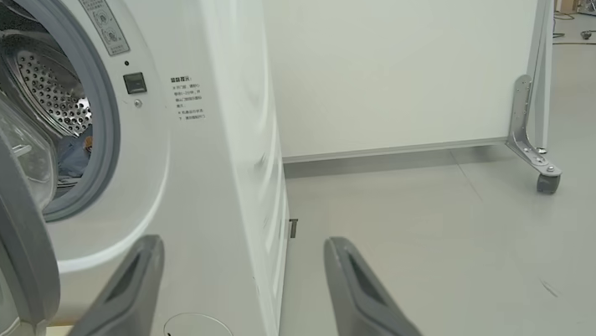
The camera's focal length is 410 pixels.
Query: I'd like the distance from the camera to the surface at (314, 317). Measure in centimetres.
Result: Depth: 70.2 cm.
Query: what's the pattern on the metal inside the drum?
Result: lots of small round holes
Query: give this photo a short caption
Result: gripper beside an open front-load washer
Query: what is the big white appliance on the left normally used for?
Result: it's used for washing clothes.
